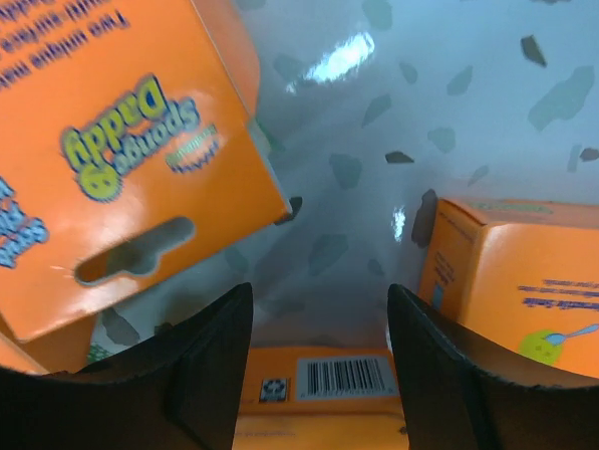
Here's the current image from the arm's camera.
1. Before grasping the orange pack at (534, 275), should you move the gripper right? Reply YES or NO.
YES
